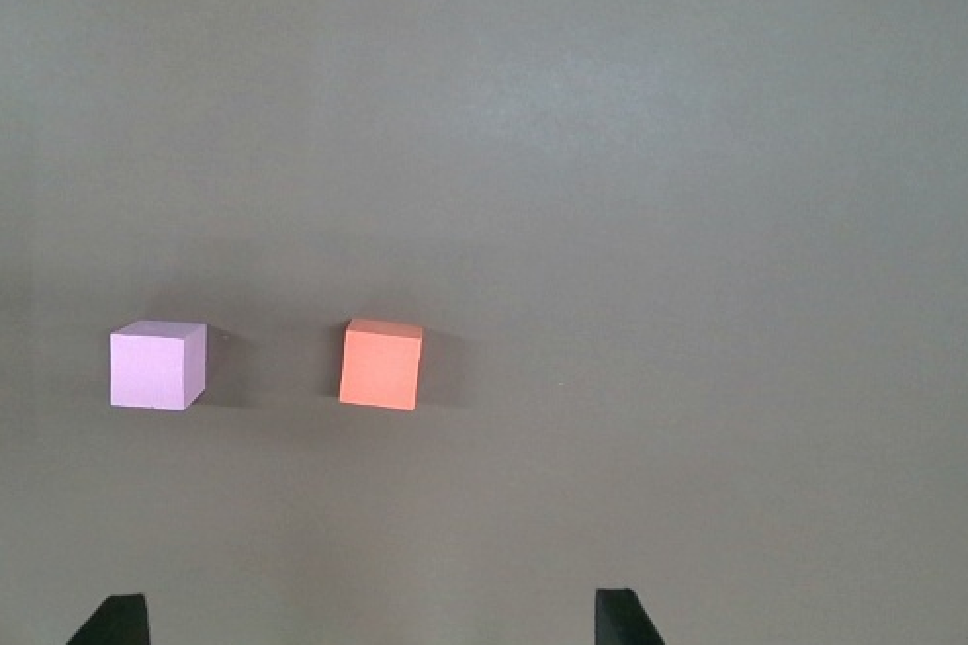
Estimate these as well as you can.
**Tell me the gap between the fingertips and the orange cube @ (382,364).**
44.7 cm.

